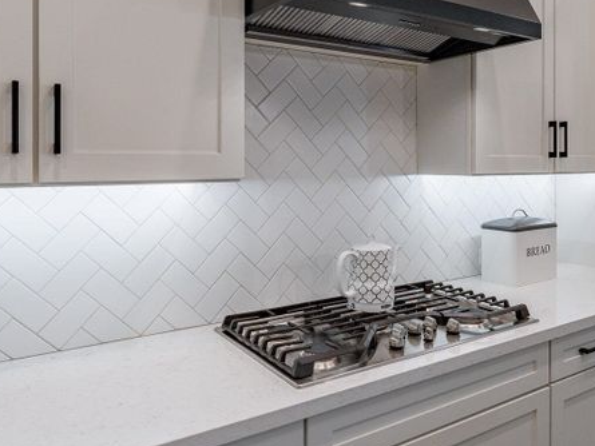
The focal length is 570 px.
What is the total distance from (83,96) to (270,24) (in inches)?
24.4

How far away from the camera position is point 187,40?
1377mm

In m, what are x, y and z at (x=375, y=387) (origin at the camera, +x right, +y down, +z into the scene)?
(0.18, 0.37, 1.35)

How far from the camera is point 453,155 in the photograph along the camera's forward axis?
6.67 ft

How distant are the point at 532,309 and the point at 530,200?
89 cm

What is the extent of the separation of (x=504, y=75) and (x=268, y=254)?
1.07 m

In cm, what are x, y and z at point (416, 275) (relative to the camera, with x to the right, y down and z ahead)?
(48, 21, 228)

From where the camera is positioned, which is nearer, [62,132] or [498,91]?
[62,132]

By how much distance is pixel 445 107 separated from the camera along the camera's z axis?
205cm

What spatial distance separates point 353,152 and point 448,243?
633mm

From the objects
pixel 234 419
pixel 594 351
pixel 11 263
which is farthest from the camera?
pixel 594 351

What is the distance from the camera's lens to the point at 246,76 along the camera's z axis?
181 centimetres

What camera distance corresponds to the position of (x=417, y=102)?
7.19ft

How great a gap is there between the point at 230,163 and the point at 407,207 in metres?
0.98

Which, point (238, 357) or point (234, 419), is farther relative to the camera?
point (238, 357)

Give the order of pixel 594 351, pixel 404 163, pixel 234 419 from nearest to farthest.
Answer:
1. pixel 234 419
2. pixel 594 351
3. pixel 404 163

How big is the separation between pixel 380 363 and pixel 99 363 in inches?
27.4

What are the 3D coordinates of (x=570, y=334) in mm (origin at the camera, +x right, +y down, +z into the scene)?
(871, 351, 1793)

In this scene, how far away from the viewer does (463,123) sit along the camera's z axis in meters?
1.98

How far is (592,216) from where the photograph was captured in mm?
2594

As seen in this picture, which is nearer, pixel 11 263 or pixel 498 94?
pixel 11 263

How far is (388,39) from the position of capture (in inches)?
73.2

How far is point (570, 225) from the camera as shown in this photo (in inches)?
106
